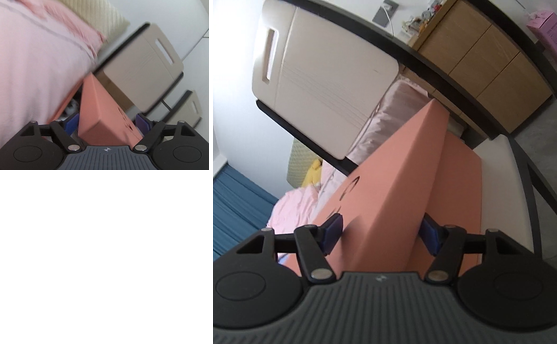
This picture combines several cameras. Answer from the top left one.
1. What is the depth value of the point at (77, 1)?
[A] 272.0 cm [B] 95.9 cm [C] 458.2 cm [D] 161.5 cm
[B] 95.9 cm
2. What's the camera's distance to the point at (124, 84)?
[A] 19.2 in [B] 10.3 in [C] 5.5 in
[A] 19.2 in
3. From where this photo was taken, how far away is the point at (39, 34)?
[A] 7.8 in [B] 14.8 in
[A] 7.8 in
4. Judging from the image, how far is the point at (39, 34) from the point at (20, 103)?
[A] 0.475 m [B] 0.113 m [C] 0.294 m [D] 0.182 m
[D] 0.182 m
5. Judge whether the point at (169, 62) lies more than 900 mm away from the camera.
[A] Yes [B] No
[B] No
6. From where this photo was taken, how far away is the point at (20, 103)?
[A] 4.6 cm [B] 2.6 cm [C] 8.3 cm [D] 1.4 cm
[C] 8.3 cm
